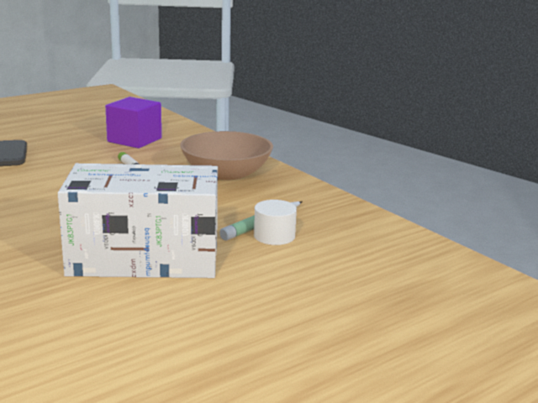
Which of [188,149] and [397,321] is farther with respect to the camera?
[188,149]

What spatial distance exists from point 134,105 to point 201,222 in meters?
0.361

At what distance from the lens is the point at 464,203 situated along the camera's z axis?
105.50 inches

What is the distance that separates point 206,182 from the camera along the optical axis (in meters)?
0.599

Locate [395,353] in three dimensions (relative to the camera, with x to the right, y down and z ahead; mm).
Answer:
(88, 105, 514)

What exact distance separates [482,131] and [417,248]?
246.5 centimetres

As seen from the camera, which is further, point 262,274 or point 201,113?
point 201,113

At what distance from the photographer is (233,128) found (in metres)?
3.431

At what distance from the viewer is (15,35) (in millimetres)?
3656

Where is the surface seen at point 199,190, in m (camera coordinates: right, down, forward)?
(-0.054, -0.009, 0.584)

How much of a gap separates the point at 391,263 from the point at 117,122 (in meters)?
0.417

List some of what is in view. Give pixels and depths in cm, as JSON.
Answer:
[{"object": "cube", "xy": [134, 122], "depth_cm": 88.9}, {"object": "box", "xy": [139, 221], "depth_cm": 58.2}]

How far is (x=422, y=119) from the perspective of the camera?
3.188 metres

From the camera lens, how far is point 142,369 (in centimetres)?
48.6

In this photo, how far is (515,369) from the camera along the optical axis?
0.501 meters

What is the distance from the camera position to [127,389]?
46.7cm

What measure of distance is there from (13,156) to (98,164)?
0.825ft

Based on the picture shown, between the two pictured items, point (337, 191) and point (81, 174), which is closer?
point (81, 174)
